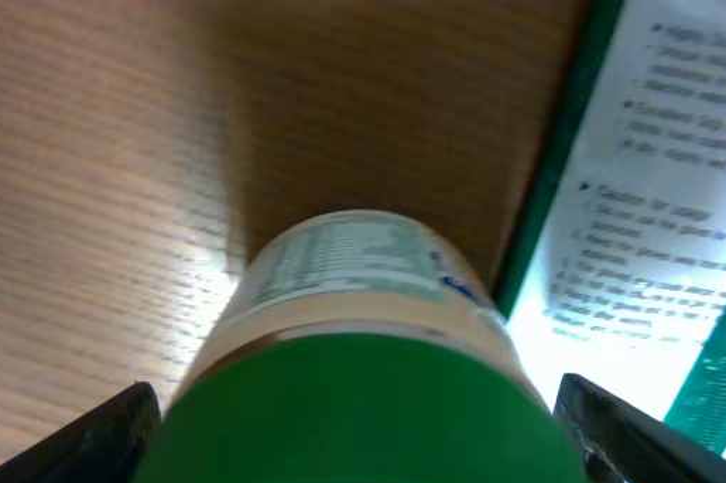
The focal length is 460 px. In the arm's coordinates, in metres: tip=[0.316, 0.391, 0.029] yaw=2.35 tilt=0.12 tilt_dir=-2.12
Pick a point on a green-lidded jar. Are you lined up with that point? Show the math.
Green-lidded jar: pixel (358, 403)
Going straight down, the gripper lands at: (352, 338)
Gap right in the image: about 0.003 m
Gap up in the image: about 0.030 m (as if seen from straight overhead; perspective puts the point's pixel below the landing spot)
Image right, in the arm's axes = (cos(yaw), sin(yaw)) = (cos(2.35), sin(2.35)) = (-0.703, 0.711)
Image up, in the arm's axes = (-sin(yaw), cos(yaw)) = (-0.711, -0.703)
Move = gap right * image right + gap up * image up = 0.003 * (-0.703, 0.711) + 0.030 * (-0.711, -0.703) = (-0.023, -0.019) m
Target = tip + move = (0.316, 0.391) + (-0.023, -0.019) = (0.293, 0.372) m
Distance to move = sqrt((-0.023)^2 + (-0.019)^2) = 0.030 m
Lined up (within 0.02 m)? 0.030 >= 0.02, so no
